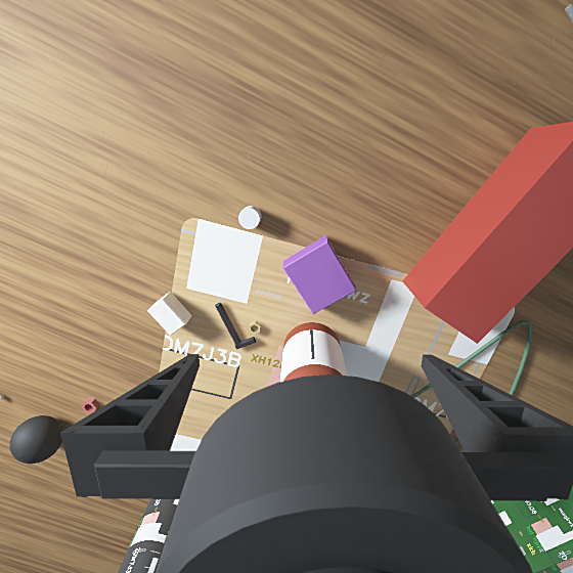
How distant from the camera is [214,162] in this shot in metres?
0.266

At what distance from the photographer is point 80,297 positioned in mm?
308

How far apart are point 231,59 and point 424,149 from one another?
15.2 centimetres

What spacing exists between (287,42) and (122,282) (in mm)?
226

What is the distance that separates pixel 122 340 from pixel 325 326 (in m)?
0.187

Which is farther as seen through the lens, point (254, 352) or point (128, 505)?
point (128, 505)

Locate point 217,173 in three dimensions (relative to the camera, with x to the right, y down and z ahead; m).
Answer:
(-0.053, -0.087, 0.268)

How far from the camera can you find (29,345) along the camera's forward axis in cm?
32.7

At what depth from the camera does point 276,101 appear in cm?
25.0

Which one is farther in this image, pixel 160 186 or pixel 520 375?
pixel 520 375

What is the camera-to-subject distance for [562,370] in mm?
315

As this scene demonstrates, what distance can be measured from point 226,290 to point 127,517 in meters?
0.310

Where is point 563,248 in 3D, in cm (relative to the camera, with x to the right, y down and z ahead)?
(17.6, -2.4, 22.2)

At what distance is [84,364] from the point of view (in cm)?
33.2

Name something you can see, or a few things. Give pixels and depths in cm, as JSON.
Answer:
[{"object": "hex key", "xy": [231, 328], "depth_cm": 30.6}, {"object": "nut", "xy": [254, 331], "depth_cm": 30.9}, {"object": "block", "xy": [318, 275], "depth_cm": 27.0}, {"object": "cap", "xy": [250, 217], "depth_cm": 26.5}]

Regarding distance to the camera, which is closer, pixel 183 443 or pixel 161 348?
pixel 161 348

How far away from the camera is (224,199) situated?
275mm

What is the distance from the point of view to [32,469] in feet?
1.248
